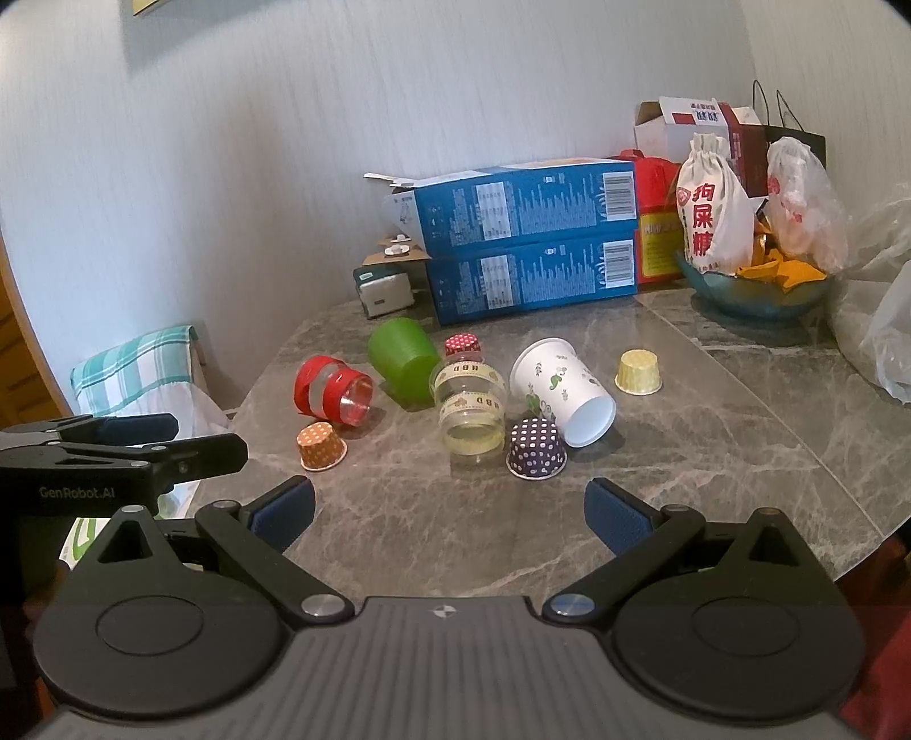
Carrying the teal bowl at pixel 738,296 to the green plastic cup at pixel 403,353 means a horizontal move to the left in the frame.
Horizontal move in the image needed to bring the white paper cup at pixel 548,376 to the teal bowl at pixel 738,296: right.
